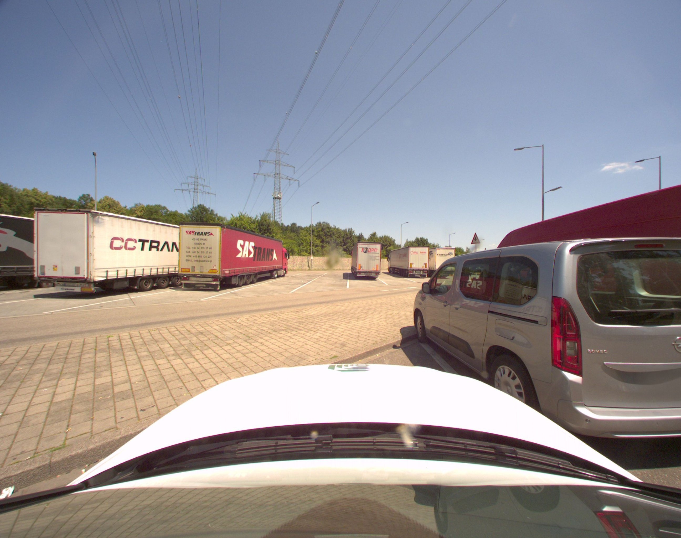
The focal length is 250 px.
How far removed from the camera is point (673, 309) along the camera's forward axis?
2110 mm

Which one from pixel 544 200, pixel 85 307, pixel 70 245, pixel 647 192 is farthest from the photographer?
pixel 544 200

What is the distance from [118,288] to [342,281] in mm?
16122

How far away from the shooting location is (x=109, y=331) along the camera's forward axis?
597cm

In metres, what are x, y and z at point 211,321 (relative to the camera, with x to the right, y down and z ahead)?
(-3.41, 1.35, 6.48)

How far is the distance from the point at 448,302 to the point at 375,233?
67.2 meters

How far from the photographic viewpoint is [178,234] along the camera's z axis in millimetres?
14862

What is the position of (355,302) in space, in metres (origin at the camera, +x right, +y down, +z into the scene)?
(0.42, 1.33, 9.94)

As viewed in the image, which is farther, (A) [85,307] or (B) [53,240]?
(B) [53,240]

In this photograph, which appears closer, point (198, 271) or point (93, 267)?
point (93, 267)

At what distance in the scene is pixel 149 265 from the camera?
14763 millimetres

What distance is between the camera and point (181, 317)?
7645 millimetres

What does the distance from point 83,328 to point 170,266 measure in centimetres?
1134

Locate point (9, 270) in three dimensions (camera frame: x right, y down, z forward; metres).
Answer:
(-17.74, 0.14, 13.46)

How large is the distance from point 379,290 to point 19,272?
66.4 feet

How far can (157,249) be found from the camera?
15303mm

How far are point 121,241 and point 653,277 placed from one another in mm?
17598

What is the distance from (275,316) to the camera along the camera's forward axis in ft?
23.7

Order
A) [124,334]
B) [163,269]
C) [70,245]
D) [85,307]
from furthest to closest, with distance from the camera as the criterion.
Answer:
[163,269], [70,245], [85,307], [124,334]

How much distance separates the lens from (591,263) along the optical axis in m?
2.24

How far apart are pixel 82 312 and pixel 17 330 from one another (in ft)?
9.95

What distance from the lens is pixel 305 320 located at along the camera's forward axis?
21.9 feet

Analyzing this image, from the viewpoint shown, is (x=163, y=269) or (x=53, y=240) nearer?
(x=53, y=240)
